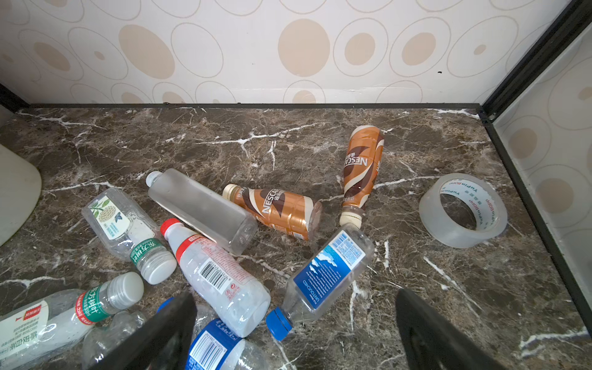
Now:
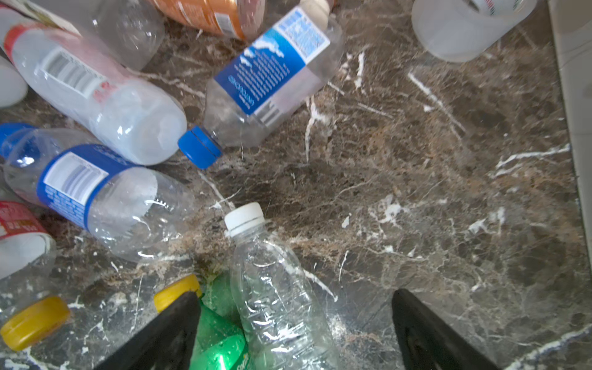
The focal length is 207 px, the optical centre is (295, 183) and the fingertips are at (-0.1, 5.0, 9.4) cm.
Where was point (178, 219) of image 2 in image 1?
out of view
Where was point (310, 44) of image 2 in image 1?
[352, 256]
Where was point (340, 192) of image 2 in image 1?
[381, 362]
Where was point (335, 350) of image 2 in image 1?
out of view
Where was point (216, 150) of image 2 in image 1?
[289, 326]
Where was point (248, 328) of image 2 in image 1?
out of view
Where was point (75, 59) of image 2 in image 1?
[217, 266]
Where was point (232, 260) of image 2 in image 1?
out of view
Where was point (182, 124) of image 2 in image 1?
[268, 303]
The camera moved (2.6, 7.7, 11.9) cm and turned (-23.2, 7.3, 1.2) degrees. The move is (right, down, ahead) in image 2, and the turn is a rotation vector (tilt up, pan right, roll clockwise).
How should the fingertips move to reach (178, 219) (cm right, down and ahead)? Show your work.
Match in image 1: out of view, so can't triangulate
Depth ~ 16.1 cm
Right of the camera = (x - centre x) * depth / focal length = (178 - 295) * 16.1 / 207 = -9.1 cm
Down from the camera = (y - centre y) * depth / focal length = (219 - 183) * 16.1 / 207 = 2.8 cm
Offset = (right, down, depth) - fingertips = (-9.1, 2.8, 16.1) - (-0.1, 5.0, 9.4) = (-9.0, -2.2, 6.7) cm
If I closed now, would that point be between the fingertips? no
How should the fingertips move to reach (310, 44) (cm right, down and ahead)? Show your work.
Match in image 1: (352, 256)
Lens distortion: small, but non-square pixels can throw off triangulation
Depth ~ 16.4 cm
Right of the camera ~ 1.1 cm
Down from the camera ~ -10.3 cm
Offset = (right, down, depth) - fingertips = (1.1, -10.3, 16.4) - (-0.1, 5.0, 9.4) = (1.2, -15.3, 7.0) cm
If I closed now, would that point be between the fingertips? no
